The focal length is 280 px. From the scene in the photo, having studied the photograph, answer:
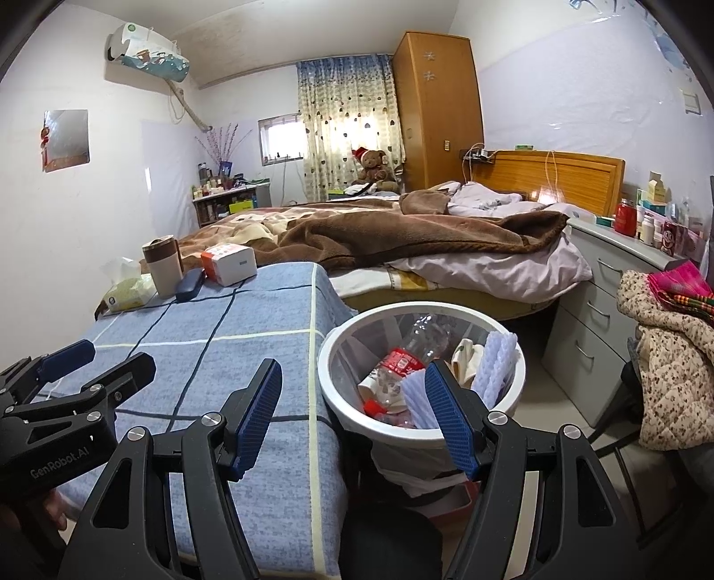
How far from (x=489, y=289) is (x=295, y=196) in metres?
2.48

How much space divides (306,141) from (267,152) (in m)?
0.46

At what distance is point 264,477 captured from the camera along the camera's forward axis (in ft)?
0.59

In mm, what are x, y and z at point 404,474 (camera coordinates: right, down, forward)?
(54, 178, 229)

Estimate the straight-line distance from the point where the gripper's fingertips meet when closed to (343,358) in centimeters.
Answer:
22.4

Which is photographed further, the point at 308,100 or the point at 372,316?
the point at 308,100

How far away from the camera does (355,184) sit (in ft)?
8.42

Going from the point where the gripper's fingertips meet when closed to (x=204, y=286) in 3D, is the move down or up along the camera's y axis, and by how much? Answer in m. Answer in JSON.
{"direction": "up", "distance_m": 0.060}

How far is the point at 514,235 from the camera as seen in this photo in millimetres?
745

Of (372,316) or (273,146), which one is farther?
(273,146)

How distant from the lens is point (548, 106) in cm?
95.1

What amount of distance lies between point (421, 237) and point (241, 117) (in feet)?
8.90

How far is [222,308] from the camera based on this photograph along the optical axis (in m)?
0.47

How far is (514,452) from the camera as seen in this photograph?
60 millimetres

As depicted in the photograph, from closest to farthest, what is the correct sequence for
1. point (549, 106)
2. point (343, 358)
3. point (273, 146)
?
point (343, 358), point (549, 106), point (273, 146)

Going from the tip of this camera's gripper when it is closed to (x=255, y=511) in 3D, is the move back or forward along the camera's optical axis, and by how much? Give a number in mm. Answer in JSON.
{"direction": "forward", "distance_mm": 22}

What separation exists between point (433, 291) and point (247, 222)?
0.79 m

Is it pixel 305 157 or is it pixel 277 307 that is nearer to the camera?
pixel 277 307

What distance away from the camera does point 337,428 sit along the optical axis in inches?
9.84

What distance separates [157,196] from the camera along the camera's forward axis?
1.72 meters

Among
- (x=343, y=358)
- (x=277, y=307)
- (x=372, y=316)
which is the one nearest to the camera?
(x=343, y=358)

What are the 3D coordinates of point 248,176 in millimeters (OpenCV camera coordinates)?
(-1095, -1291, 2626)

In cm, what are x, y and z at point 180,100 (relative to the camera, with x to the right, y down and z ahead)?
(-164.1, -190.0, 176.5)

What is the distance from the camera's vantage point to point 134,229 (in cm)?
146.7

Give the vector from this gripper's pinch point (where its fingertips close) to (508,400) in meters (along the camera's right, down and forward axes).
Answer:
(0.149, 0.062, 0.086)

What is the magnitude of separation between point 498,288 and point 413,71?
1960 mm

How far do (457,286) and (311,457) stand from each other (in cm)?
65.5
